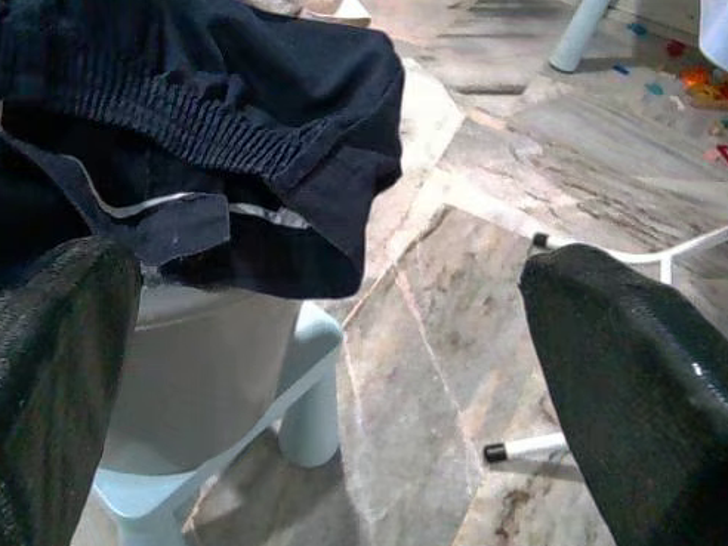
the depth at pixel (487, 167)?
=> Its depth is about 53.6 inches.
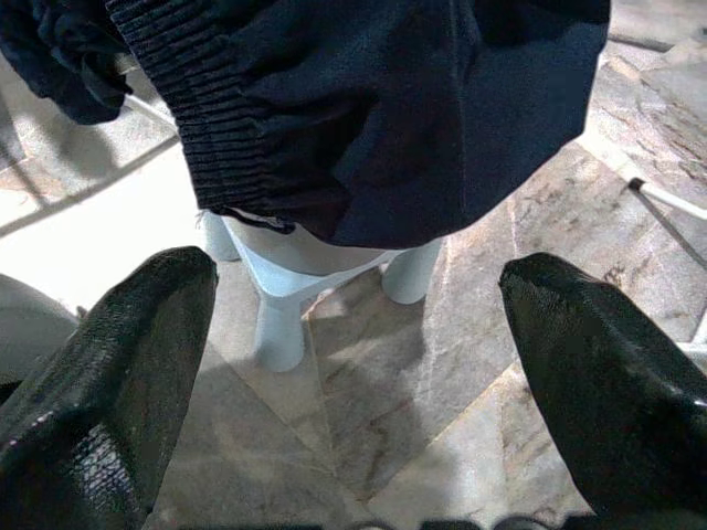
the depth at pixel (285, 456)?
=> Its depth is about 26.9 inches.
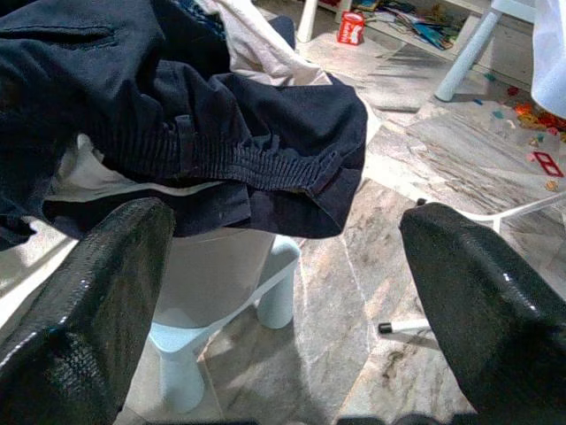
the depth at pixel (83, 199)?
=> Its depth is about 9.6 inches.
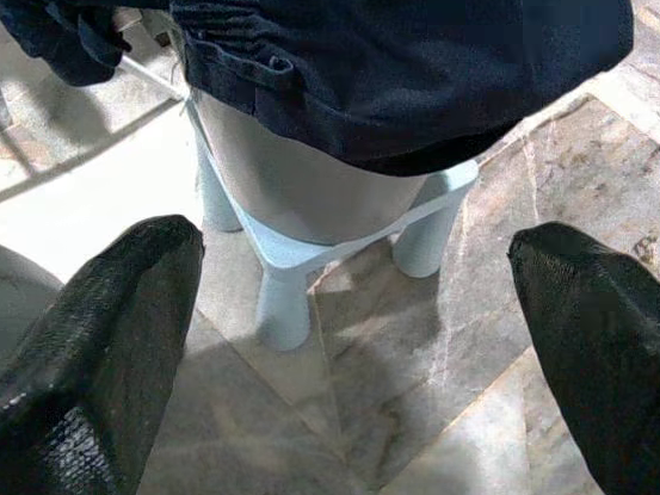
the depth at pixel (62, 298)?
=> Its depth is about 2.7 inches.
